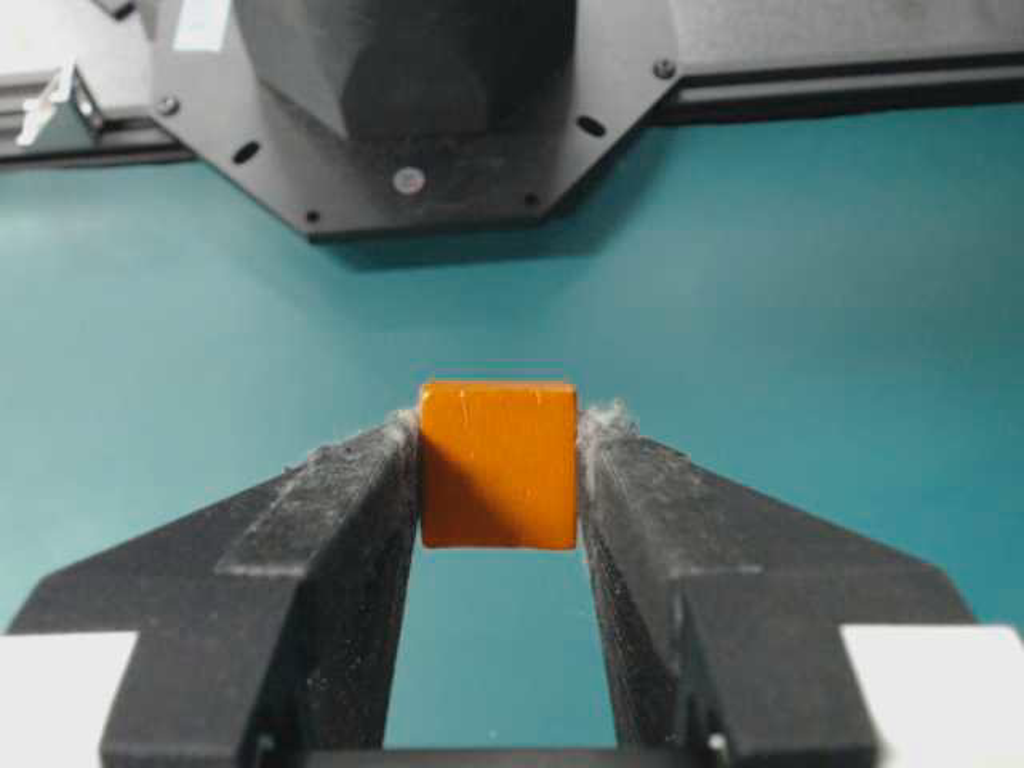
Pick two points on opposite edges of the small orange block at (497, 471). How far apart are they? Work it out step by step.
Physical size ≈ 2.6 cm
Edges: (497, 381), (497, 548)
Size in pixels = 548 − 381 = 167 px
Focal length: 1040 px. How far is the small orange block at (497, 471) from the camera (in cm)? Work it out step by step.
Distance from the camera = focal length × physical size / size in pixels = 1040 × 2.6 / 167 = 16.2 cm
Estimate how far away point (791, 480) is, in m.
0.346
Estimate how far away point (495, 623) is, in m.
0.328
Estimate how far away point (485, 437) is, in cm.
15.8
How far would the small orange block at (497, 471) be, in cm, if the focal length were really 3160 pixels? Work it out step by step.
Distance from the camera = focal length × physical size / size in pixels = 3160 × 2.6 / 167 = 49.2 cm
